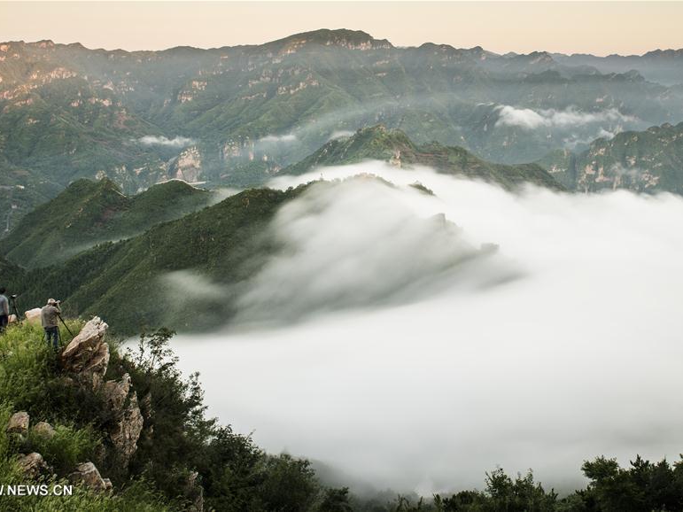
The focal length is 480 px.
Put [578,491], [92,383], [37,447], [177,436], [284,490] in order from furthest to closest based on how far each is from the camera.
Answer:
1. [578,491]
2. [284,490]
3. [177,436]
4. [92,383]
5. [37,447]

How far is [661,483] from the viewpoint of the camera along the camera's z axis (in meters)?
45.5

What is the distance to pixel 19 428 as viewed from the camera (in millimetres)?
19079

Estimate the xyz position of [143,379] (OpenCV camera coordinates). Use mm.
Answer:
(-14346, 8975, 35014)

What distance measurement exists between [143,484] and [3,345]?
400 inches

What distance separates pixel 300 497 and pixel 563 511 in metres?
22.7

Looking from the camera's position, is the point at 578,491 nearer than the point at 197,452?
No

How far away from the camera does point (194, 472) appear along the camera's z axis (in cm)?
2995

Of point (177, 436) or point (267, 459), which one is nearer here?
point (177, 436)

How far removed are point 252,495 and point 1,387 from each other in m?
21.0

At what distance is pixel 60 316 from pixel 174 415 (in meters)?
14.9

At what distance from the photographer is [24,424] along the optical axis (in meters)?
19.2

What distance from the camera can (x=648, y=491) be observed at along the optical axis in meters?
45.0

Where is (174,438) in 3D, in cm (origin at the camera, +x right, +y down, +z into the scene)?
(-1157, 1257, 3333)

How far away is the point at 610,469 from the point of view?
148 ft

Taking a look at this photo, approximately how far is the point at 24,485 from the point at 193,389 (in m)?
30.7

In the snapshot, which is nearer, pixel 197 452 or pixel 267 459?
pixel 197 452

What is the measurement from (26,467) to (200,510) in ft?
39.1

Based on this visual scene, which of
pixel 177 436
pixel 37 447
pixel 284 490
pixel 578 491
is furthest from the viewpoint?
pixel 578 491

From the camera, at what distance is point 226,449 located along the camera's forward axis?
1746 inches

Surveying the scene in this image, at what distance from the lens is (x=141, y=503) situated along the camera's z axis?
18904 mm

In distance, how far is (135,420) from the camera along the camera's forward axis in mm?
27918

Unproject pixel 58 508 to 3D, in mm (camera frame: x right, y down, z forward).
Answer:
(-9505, 8450, 16134)
